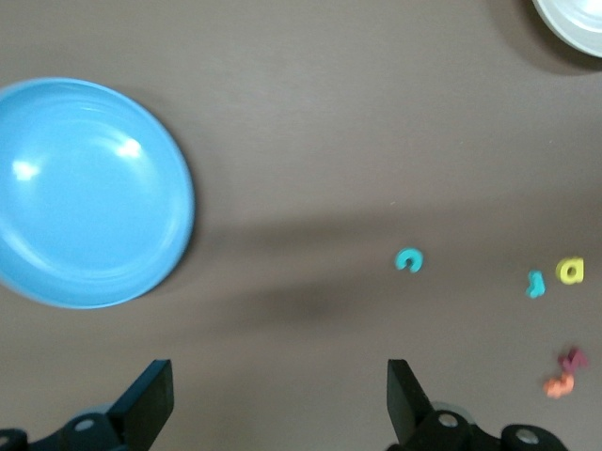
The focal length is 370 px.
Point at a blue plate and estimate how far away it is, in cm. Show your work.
Location: (97, 196)
Edges: (96, 85), (96, 306)
Apparent size = 306 - 85 = 221 px
True size ~ 19.3 cm
Distance from the camera = focal length * true size / apparent size = 370 * 19.3 / 221 = 32.3 cm
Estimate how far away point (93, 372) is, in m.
0.366
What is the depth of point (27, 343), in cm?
35.6
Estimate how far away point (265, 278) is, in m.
0.360
